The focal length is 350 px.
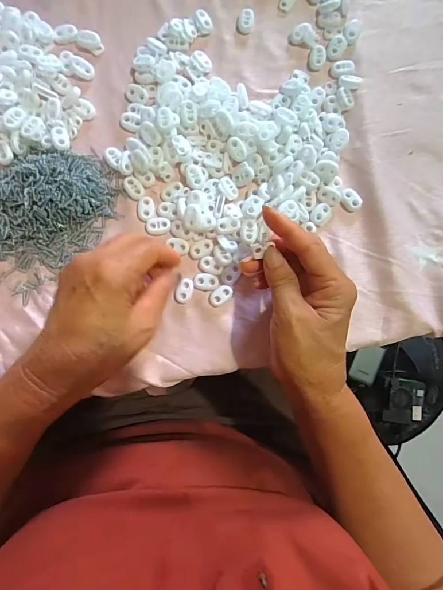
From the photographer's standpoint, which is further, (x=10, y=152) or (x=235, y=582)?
(x=10, y=152)

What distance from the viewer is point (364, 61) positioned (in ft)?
1.123

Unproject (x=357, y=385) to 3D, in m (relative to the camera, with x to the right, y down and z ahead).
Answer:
(0.252, 0.168, 0.648)

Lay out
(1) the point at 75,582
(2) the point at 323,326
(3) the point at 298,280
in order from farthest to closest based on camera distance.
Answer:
(3) the point at 298,280 → (2) the point at 323,326 → (1) the point at 75,582

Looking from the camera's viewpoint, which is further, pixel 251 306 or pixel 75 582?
pixel 251 306

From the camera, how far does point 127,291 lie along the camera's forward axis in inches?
9.60

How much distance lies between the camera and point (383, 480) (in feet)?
0.941

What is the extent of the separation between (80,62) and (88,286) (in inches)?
9.27

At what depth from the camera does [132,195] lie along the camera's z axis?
12.67 inches

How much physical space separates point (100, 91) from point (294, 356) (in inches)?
11.90

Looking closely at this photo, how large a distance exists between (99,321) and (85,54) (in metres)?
0.274

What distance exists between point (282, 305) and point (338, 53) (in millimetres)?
266

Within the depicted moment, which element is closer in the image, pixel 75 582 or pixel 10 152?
pixel 75 582

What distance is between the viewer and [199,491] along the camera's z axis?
0.263 meters

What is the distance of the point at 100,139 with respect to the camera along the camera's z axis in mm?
330

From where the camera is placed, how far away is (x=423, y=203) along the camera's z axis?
1.108 ft

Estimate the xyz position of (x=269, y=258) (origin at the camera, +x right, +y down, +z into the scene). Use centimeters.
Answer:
(3.8, -2.9, 27.4)

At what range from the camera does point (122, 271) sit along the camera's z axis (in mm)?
241

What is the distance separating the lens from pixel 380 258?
32.4 centimetres

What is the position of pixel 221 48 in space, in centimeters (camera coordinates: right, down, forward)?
(0.0, -24.0, 34.0)

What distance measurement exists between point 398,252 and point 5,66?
1.293 feet

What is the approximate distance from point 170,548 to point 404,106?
418 mm

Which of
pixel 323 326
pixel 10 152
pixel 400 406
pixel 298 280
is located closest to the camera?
pixel 323 326
